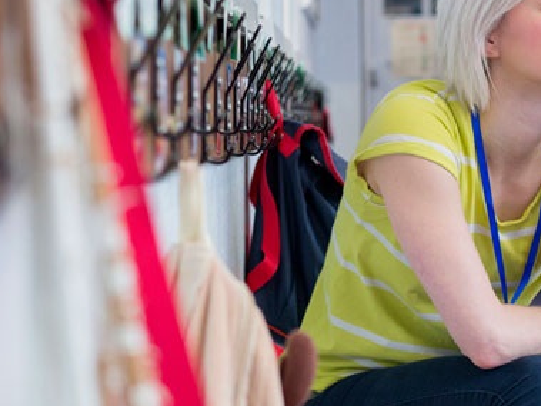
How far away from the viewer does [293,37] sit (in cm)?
385

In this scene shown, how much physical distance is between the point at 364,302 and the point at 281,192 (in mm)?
435

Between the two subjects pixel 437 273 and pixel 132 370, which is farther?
pixel 437 273

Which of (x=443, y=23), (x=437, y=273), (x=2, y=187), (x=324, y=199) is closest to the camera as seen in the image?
(x=2, y=187)

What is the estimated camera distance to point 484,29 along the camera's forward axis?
5.62ft

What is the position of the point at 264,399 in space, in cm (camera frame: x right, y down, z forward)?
(0, 13, 89)

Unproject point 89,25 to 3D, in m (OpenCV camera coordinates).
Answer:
(-0.10, -0.10, 0.76)

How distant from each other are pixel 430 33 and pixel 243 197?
5.53 metres

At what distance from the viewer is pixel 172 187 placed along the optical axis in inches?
54.3

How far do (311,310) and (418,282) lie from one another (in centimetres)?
19

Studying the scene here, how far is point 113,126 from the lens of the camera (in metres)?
0.71

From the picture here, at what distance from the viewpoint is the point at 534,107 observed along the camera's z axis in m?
1.72

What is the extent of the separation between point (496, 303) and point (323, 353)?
11.3 inches

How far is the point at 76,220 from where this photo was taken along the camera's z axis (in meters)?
0.61

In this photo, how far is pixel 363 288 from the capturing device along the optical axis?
171 centimetres

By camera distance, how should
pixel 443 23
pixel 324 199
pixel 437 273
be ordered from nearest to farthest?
pixel 437 273 < pixel 443 23 < pixel 324 199

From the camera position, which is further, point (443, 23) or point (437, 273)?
point (443, 23)

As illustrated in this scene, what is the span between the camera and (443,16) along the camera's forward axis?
1.81 metres

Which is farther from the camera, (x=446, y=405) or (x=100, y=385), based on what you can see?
(x=446, y=405)

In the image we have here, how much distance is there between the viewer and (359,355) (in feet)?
5.57

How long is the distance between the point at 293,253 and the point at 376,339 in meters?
0.42

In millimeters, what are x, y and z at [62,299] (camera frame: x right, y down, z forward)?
(-96, 44, 604)

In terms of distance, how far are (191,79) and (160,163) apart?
173mm
